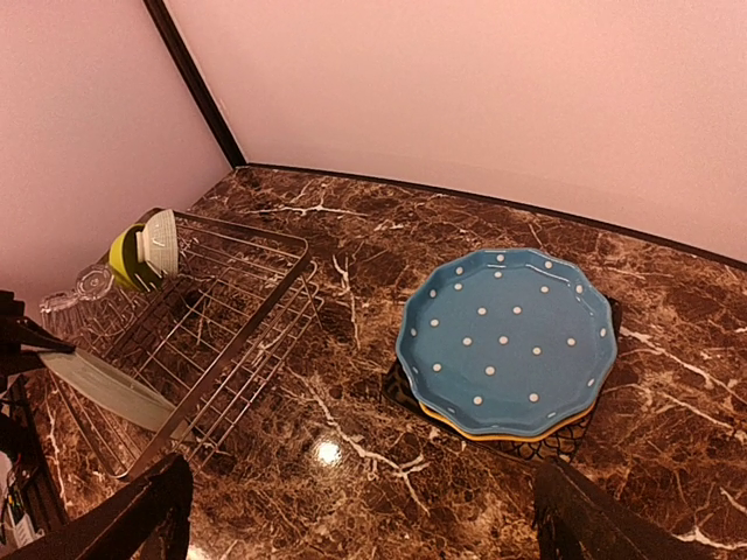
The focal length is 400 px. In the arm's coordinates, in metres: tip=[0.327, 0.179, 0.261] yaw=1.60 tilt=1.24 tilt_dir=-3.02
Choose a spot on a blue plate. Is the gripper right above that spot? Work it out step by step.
Blue plate: at (507, 349)
Where the gripper would land: (451, 555)
Offset right in the image ≈ 0.073 m
Offset up in the image ≈ 0.162 m
Image right, in the arm's axes = (cos(yaw), sin(yaw)) = (cos(1.60), sin(1.60)) = (-0.029, 1.000)
Image up, in the arm's axes = (-sin(yaw), cos(yaw)) = (-1.000, -0.029)
Move = offset right × image right + offset up × image up = 0.073 × (-0.029, 1.000) + 0.162 × (-1.000, -0.029) = (-0.164, 0.068) m
Target = tip + move = (0.327, 0.179) + (-0.164, 0.068) = (0.163, 0.247) m
Length of the move = √((-0.164)² + 0.068²) = 0.178 m
Lined up (within 0.02 m)? 0.178 ≥ 0.02, so no
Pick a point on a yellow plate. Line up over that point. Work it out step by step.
Yellow plate: at (434, 414)
Where the gripper would land: (451, 555)
Offset right in the image ≈ 0.001 m
Offset up in the image ≈ 0.113 m
Image right, in the arm's axes = (cos(yaw), sin(yaw)) = (cos(1.60), sin(1.60)) = (-0.029, 1.000)
Image up, in the arm's axes = (-sin(yaw), cos(yaw)) = (-1.000, -0.029)
Move = offset right × image right + offset up × image up = 0.001 × (-0.029, 1.000) + 0.113 × (-1.000, -0.029) = (-0.113, -0.002) m
Target = tip + move = (0.327, 0.179) + (-0.113, -0.002) = (0.214, 0.177) m
Length of the move = √((-0.113)² + (-0.002)²) = 0.113 m
Lined up before moving (within 0.02 m)? 0.113 ≥ 0.02, so no
